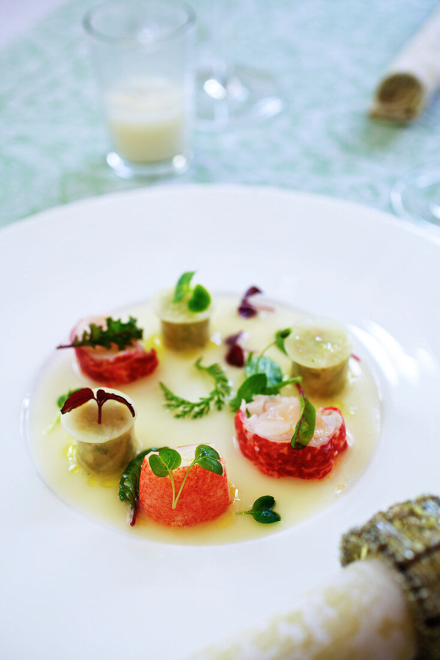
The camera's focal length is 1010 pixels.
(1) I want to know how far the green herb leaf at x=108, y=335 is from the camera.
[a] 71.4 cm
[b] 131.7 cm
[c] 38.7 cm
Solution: c
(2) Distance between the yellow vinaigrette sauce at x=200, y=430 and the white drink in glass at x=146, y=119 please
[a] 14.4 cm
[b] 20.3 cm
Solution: b
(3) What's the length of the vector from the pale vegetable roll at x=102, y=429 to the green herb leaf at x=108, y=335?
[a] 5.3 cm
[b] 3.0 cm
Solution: a
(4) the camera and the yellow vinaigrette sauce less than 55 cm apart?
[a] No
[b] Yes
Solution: b
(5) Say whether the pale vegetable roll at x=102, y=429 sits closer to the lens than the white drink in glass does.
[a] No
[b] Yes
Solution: b
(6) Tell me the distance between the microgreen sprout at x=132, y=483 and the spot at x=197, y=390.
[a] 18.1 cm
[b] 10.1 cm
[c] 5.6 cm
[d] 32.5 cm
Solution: c
